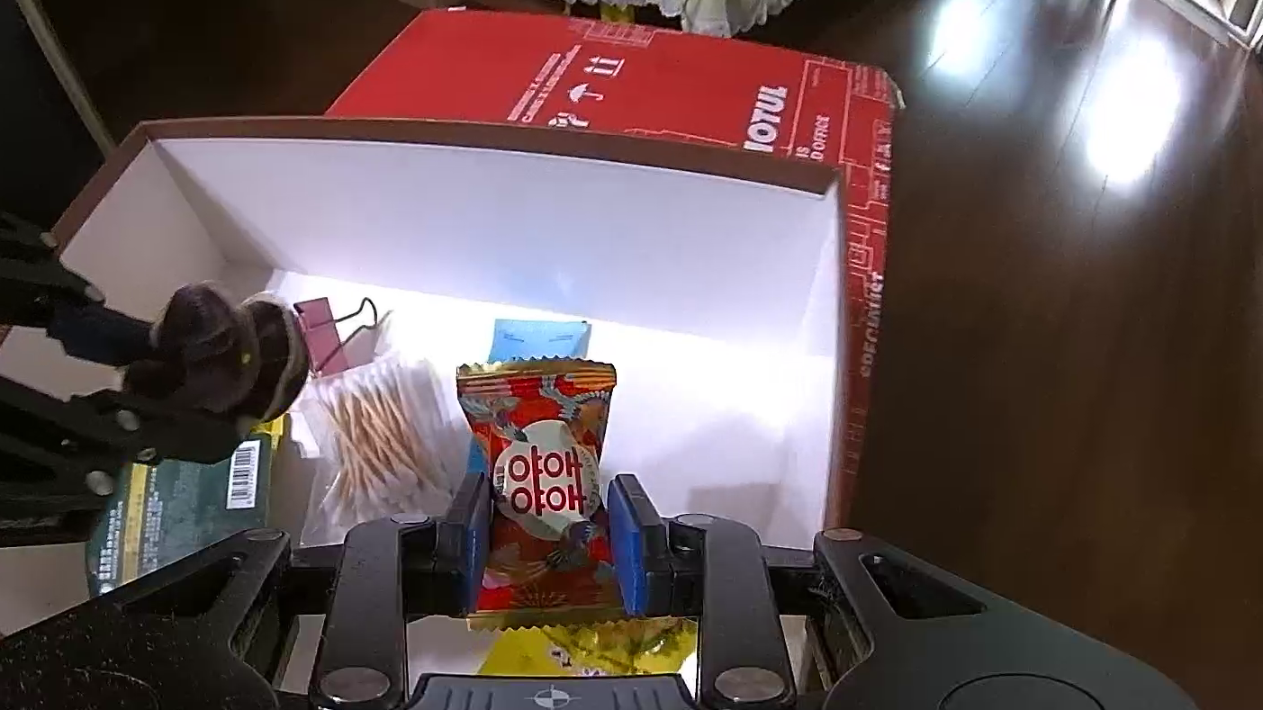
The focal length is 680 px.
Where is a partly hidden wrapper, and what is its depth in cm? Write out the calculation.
Pixel: (535, 415)
Edge pixels: (535, 360), (545, 623)
Span in pixels = sqrt((545 - 535)**2 + (623 - 360)**2) = 263 px
Physical span ~ 5.8 cm
Distance from the camera = focal length * physical span / span in pixels = 680 * 5.8 / 263 = 15.0 cm
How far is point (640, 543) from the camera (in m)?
0.10
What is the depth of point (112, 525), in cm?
25.9
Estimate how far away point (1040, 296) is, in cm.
109.6
